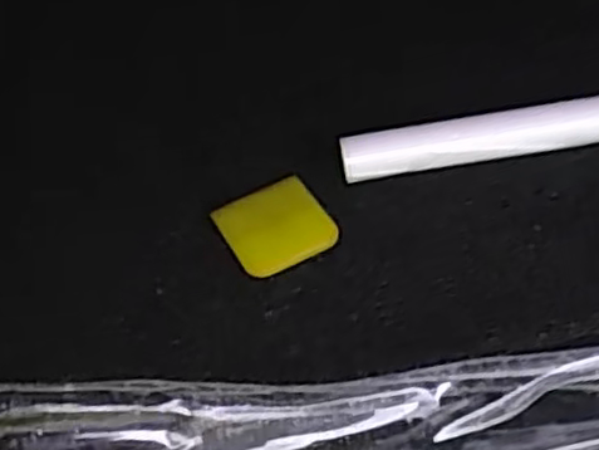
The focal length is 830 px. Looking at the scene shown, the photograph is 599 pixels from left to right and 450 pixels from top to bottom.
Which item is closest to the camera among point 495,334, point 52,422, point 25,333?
point 52,422

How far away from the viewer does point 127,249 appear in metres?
0.56

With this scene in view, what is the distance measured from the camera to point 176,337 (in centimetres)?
49.7

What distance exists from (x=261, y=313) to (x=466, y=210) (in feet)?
0.49

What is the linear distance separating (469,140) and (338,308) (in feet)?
0.49

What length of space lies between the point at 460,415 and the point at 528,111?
0.23 meters

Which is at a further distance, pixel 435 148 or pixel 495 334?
pixel 435 148

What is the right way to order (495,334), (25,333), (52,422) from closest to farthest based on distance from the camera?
(52,422), (495,334), (25,333)

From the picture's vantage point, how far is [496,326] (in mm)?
470

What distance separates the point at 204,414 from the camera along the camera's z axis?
41.9 cm

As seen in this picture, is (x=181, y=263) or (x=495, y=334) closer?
(x=495, y=334)

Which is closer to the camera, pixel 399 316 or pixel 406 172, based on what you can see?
pixel 399 316

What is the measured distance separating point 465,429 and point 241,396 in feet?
0.37

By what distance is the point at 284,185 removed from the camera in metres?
0.57

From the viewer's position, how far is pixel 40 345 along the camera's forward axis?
19.93 inches

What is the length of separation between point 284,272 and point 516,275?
14.0 centimetres

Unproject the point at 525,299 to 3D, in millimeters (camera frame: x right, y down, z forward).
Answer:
(130, 43, 484)

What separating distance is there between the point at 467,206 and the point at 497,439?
0.18m

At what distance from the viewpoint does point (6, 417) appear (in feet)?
1.33

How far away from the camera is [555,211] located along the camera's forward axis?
532 mm

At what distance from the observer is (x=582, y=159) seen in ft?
1.84

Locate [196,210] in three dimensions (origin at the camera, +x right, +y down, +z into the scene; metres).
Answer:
(-0.070, -0.010, 0.570)

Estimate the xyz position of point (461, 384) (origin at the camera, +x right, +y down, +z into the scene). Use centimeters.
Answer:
(8.3, 8.1, 42.9)
